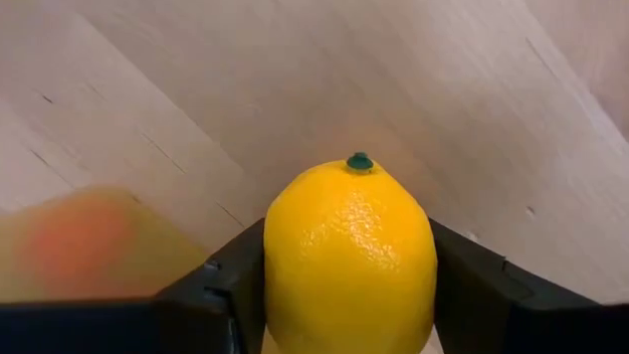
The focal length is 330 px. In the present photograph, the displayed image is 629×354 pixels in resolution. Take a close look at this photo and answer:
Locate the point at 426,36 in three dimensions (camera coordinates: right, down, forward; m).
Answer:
(0.033, -0.041, 0.095)

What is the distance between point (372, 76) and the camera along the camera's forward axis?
10.1 cm

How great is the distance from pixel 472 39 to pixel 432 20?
13 millimetres

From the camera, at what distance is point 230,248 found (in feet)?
0.259

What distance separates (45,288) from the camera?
0.161m

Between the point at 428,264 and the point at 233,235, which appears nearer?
the point at 428,264

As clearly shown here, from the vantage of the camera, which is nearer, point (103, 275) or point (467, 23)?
point (467, 23)

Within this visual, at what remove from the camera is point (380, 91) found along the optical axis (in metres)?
0.102

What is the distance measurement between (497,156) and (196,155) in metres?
0.104

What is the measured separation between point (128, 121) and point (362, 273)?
101 millimetres

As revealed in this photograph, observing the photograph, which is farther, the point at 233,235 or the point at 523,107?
the point at 233,235

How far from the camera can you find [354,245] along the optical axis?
74 millimetres

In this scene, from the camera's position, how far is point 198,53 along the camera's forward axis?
0.107 m

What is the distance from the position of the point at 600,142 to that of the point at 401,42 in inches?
2.69

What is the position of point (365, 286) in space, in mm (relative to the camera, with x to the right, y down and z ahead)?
(11, 25, 73)

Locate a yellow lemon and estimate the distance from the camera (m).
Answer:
(349,259), 0.074 m

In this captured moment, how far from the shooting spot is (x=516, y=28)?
9.0 centimetres

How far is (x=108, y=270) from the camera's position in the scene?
15.0 centimetres
